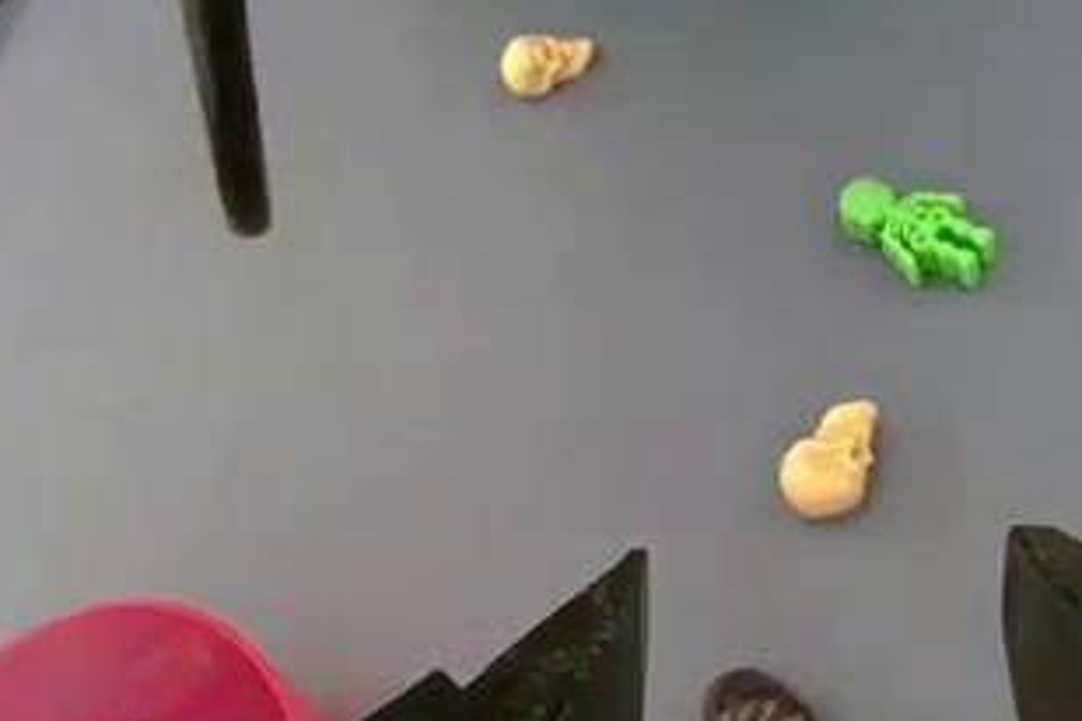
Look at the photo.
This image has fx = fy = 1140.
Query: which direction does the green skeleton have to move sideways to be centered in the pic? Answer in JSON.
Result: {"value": "left"}
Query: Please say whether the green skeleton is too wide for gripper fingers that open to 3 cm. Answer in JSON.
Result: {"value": false}
